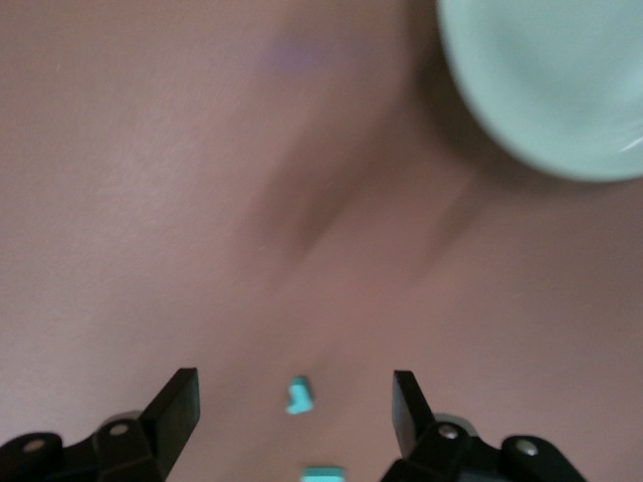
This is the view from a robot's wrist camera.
How do I reposition the tool tip sideways and up or down so it's aimed at the green plate at [542, 81] (inches)? right by 4.9, up by 5.4
vertical gripper-frame offset to the teal letter at [297, 396] (inches)? down by 2.3
Forward distance along the tool axis, fingertips to the teal letter at [297, 396] (inches)? Number only. 3.8
Camera distance of the green plate at [542, 81] (inches)? Number only. 7.8
